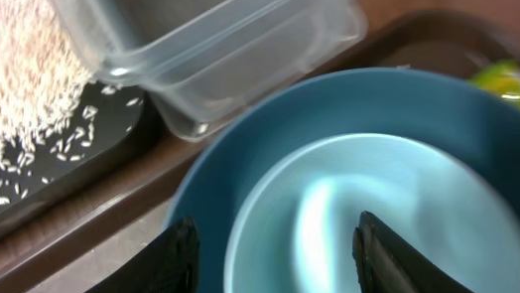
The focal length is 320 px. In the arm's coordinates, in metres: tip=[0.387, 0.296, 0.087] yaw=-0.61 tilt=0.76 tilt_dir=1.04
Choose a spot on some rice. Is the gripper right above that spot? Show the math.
Rice: at (23, 76)
Going straight down, the gripper lands at: (281, 238)
Gap right in the picture ~ -0.180 m
Gap up in the picture ~ 0.104 m
Picture right, in the arm's axes = (cos(yaw), sin(yaw)) = (cos(-0.61), sin(-0.61)) = (0.820, -0.573)
Picture up, in the arm's axes = (-sin(yaw), cos(yaw)) = (0.573, 0.820)
Move = gap right * picture right + gap up * picture up = -0.180 * (0.820, -0.573) + 0.104 * (0.573, 0.820) = (-0.088, 0.188) m
Goal = tip + move = (0.387, 0.296) + (-0.088, 0.188) = (0.299, 0.484) m
Length of the move = sqrt((-0.088)**2 + 0.188**2) = 0.208 m
Lined up (within 0.02 m)? 0.208 >= 0.02, so no
